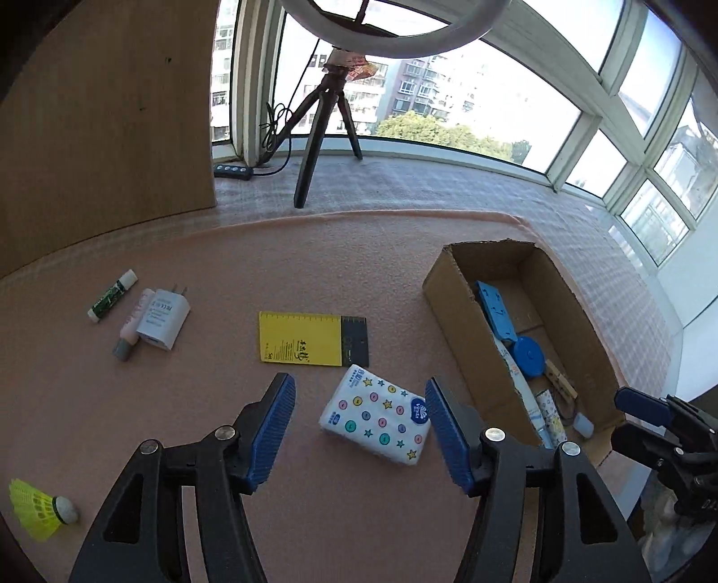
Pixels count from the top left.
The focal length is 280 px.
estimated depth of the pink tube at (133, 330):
18 cm.
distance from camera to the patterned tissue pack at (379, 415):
18 cm.
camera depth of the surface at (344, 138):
45 cm.
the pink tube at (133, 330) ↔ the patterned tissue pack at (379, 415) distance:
22 cm.
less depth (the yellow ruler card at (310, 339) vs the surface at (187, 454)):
The surface at (187, 454).
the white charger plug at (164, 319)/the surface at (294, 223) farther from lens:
The surface at (294, 223).
